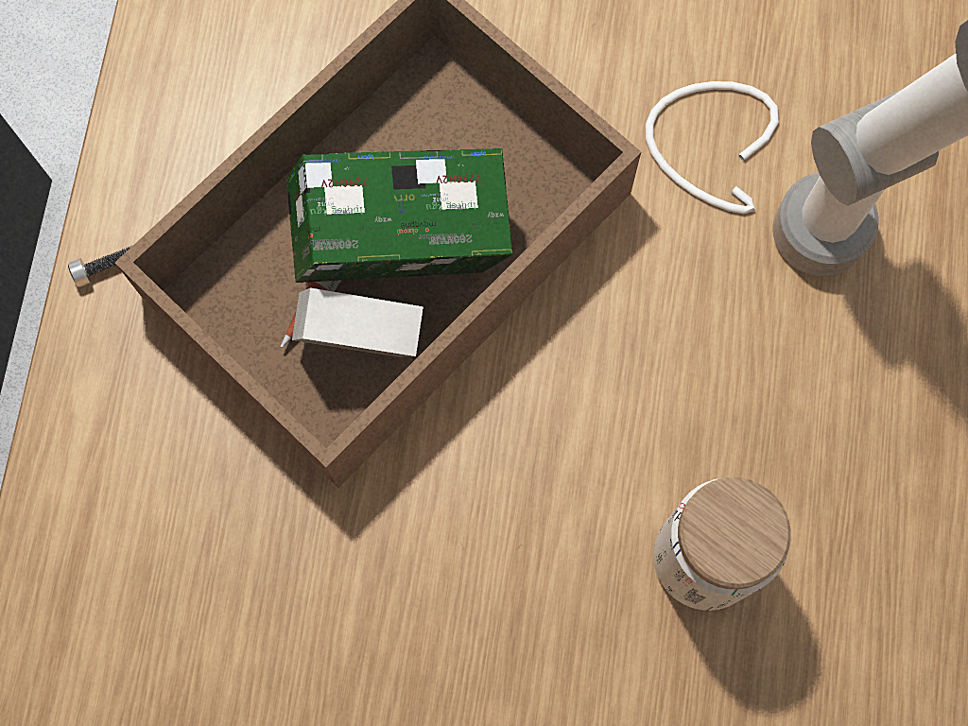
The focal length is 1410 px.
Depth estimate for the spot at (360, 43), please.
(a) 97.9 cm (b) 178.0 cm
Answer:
a
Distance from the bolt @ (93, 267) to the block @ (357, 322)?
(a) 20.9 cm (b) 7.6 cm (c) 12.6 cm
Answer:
a
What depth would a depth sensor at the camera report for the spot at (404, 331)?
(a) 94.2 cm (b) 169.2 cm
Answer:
a
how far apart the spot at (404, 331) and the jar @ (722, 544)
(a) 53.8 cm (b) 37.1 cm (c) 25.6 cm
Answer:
c
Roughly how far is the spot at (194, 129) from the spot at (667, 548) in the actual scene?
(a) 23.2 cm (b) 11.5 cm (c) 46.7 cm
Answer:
c
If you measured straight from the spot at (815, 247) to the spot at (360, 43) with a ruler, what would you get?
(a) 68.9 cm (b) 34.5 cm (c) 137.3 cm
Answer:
b
